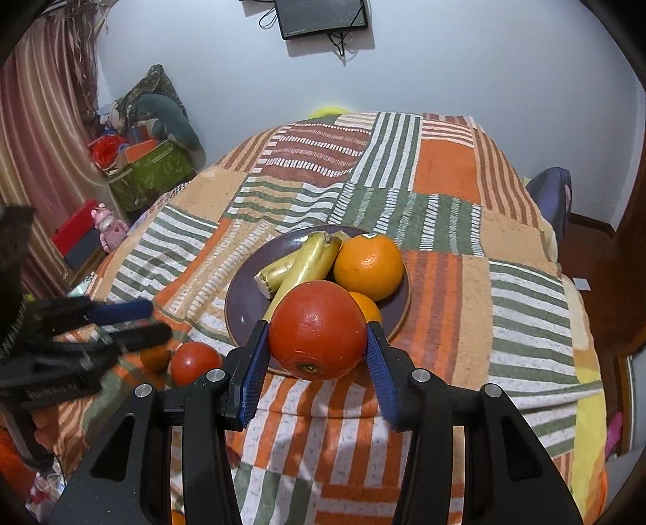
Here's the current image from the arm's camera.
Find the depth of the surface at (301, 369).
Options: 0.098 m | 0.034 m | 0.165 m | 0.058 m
0.098 m
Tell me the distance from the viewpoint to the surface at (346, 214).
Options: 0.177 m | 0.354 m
0.354 m
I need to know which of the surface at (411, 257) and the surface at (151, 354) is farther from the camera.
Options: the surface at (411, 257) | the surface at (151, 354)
the surface at (411, 257)
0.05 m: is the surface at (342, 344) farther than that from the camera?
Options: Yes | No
Yes
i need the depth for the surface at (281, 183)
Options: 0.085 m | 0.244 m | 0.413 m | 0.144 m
0.413 m
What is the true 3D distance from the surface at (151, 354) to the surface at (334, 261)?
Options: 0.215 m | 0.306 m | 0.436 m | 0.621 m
0.215 m
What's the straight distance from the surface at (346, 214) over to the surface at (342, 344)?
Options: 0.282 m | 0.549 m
0.282 m
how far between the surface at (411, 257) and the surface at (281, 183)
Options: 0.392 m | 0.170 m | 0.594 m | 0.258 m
0.258 m
